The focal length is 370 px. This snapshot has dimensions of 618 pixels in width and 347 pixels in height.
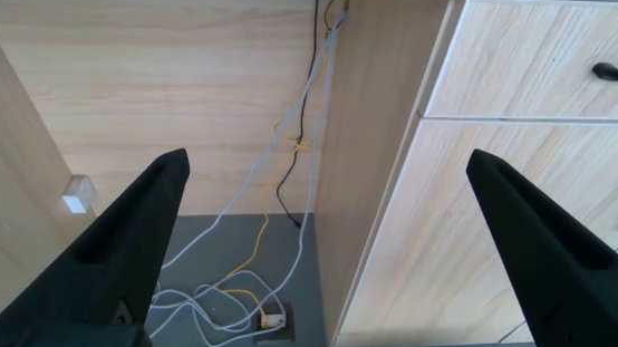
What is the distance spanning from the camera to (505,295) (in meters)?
0.751

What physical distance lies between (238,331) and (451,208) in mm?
763

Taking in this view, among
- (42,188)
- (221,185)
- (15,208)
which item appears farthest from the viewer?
(221,185)

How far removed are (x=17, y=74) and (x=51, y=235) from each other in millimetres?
418

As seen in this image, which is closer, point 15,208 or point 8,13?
point 8,13

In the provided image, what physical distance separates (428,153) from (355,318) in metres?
0.485

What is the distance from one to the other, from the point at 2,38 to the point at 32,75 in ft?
0.298

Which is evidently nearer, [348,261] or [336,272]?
[348,261]

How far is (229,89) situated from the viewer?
0.948 meters

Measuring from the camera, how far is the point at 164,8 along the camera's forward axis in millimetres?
802

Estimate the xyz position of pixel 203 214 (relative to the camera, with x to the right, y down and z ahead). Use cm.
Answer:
(-35.7, 14.7, 128.2)

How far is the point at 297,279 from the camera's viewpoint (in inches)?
45.32

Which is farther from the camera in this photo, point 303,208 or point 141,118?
point 303,208

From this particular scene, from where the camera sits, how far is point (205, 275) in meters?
1.151

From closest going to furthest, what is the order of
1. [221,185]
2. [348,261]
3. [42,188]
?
[348,261]
[42,188]
[221,185]

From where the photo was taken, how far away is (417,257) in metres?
0.627

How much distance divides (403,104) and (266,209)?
35.48 inches

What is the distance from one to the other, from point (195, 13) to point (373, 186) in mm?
552

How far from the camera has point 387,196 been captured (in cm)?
52.1

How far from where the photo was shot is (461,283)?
707 mm

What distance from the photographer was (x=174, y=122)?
3.307 ft

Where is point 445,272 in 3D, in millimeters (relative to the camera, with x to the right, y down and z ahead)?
(243, 178, 669)

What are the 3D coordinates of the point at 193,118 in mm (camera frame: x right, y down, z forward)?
(-305, -141, 1002)
